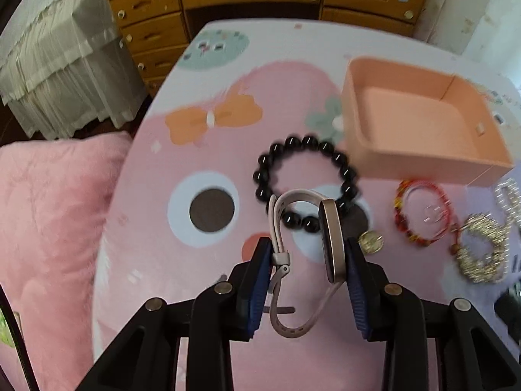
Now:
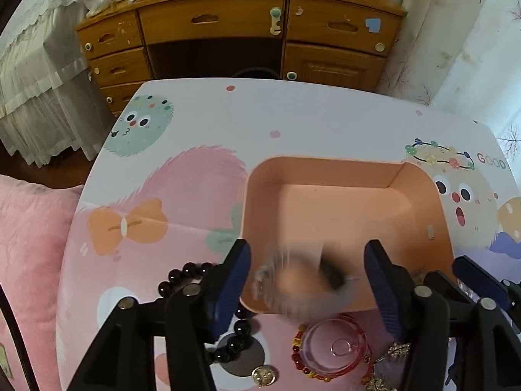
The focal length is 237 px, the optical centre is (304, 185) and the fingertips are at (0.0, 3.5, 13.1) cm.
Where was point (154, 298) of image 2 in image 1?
[251, 172]
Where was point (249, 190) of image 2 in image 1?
[349, 77]
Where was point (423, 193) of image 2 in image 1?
[471, 100]
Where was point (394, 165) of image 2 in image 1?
[447, 76]
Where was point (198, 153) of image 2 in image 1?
[282, 64]
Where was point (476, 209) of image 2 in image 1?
[508, 132]
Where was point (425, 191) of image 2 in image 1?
[472, 99]
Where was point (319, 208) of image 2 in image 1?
[395, 106]
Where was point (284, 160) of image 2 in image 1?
[368, 61]
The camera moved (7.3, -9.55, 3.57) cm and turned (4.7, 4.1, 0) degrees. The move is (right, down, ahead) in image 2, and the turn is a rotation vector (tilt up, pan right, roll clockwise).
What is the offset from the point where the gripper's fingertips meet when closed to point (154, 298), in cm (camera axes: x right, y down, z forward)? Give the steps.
In image 1: (251, 172)
Lens distortion: too large to triangulate
Estimated depth ≈ 16.5 cm
Right of the camera ≈ -13.6 cm
Down from the camera ≈ 10.3 cm
From the fingertips = (right, down, depth) - fingertips = (-13.6, 10.3, 16.5) - (0.0, 3.5, 13.1) = (-13.6, 6.8, 3.4) cm
Between the fingers? no
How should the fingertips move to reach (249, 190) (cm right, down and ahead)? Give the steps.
In image 1: (349, 77)
Lens distortion: too large to triangulate
Estimated depth ≈ 18.6 cm
Right of the camera = (x - centre x) * depth / focal length = (249 - 304) * 18.6 / 237 = -4.3 cm
Down from the camera = (y - centre y) * depth / focal length = (190 - 185) * 18.6 / 237 = 0.4 cm
From the fingertips = (right, down, depth) - fingertips = (-4.3, 0.4, 18.6) - (0.0, 3.5, 13.1) = (-4.3, -3.1, 5.5) cm
Between the fingers? no
